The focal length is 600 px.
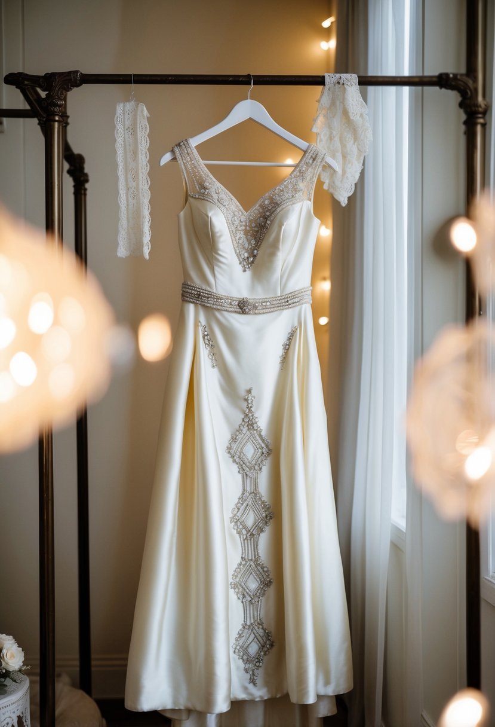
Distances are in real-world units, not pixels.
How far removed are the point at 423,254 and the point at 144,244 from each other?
0.76 meters

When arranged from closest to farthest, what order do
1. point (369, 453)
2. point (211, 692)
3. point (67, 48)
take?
point (211, 692), point (369, 453), point (67, 48)

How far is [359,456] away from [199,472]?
1.96ft

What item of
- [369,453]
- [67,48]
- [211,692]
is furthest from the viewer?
[67,48]

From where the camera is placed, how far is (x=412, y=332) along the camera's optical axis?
168 cm

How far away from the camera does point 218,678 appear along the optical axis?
157 centimetres

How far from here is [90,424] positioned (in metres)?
2.53

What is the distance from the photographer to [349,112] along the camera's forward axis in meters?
1.58

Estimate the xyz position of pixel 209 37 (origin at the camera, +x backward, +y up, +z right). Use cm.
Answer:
(-251, 135, -16)

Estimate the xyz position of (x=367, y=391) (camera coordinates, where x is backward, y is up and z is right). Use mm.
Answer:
(-1931, -89, 384)

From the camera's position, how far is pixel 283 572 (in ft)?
5.58

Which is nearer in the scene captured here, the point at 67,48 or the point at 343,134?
the point at 343,134

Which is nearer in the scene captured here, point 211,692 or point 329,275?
point 211,692

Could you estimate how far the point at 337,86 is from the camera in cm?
158

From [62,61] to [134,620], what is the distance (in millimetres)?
2164

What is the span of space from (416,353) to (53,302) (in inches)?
61.3

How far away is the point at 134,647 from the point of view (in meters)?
1.61

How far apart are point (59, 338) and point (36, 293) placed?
8.2 inches

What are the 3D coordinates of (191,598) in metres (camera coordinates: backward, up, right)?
(-1.65, -0.64, -0.15)

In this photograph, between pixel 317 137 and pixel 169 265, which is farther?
pixel 169 265

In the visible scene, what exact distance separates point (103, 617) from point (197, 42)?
242 centimetres

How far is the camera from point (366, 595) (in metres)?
1.91

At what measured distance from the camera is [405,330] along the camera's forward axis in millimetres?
1883
